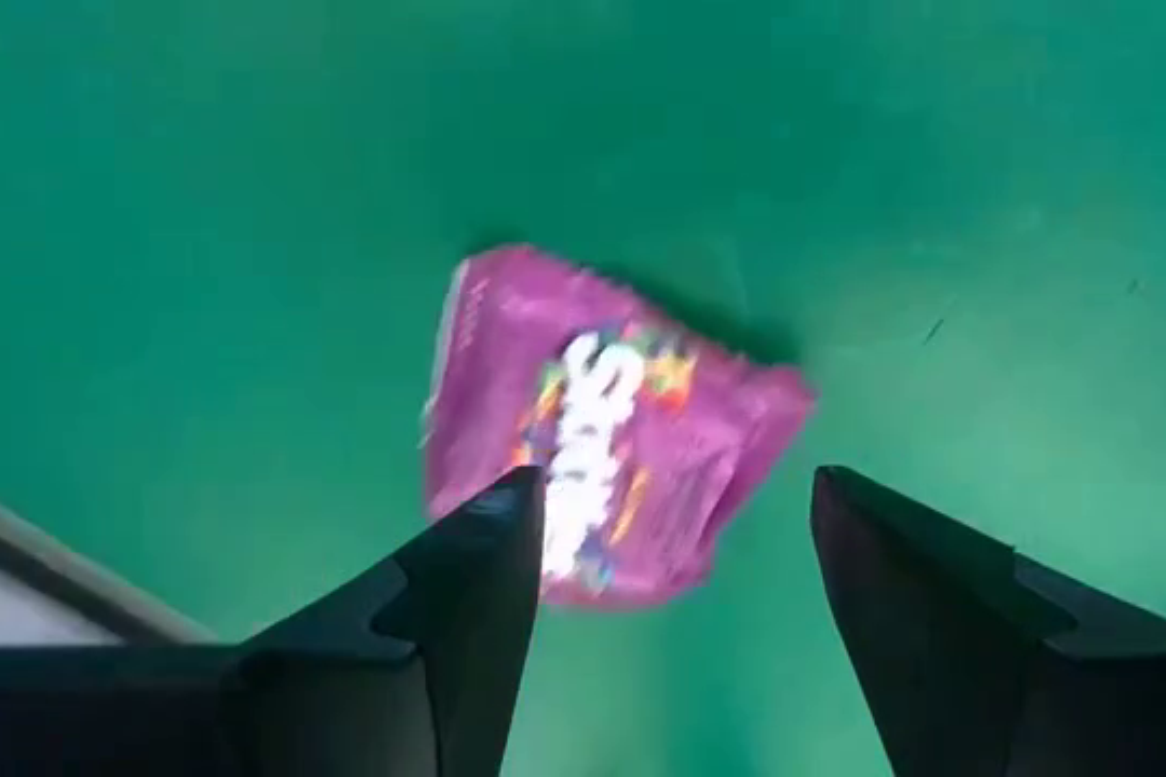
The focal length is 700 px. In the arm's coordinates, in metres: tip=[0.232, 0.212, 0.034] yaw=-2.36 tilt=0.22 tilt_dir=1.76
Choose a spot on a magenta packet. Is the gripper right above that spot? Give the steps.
Magenta packet: at (599, 424)
Going straight down, the gripper lands at: (701, 412)
Error right in the picture ≈ -0.020 m
Error up in the picture ≈ -0.003 m
Picture right, in the arm's axes = (cos(yaw), sin(yaw)) = (cos(-2.36), sin(-2.36)) = (-0.710, -0.704)
Picture up, in the arm's axes = (-sin(yaw), cos(yaw)) = (0.704, -0.710)
Move = error right · picture right + error up · picture up = -0.020 · (-0.710, -0.704) + (-0.003) · (0.704, -0.710) = (0.012, 0.016) m
Goal = tip + move = (0.232, 0.212) + (0.012, 0.016) = (0.244, 0.228) m
Distance to move = √(0.012² + 0.016²) = 0.02000 m
Lined up (within 0.02 m)? 0.02000 ≥ 0.02, so no
